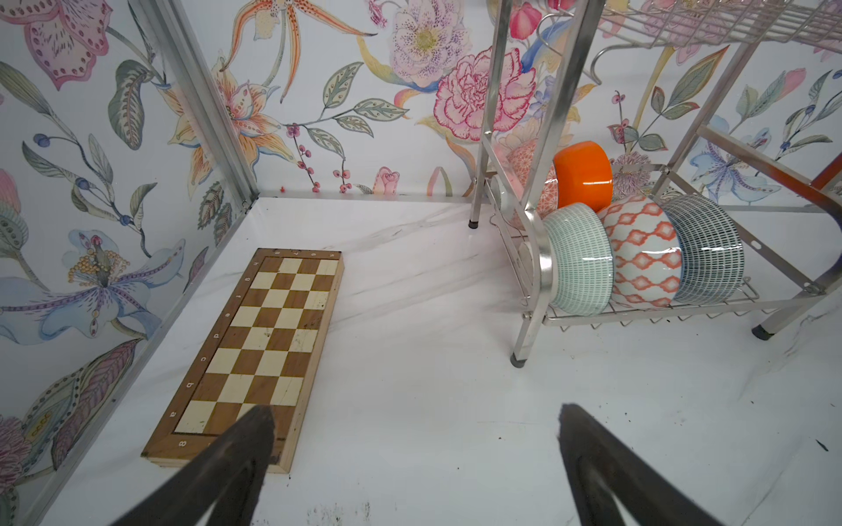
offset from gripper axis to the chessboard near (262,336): 17.0 cm to the left, 13.2 cm down
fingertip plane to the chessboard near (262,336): 19.1 cm
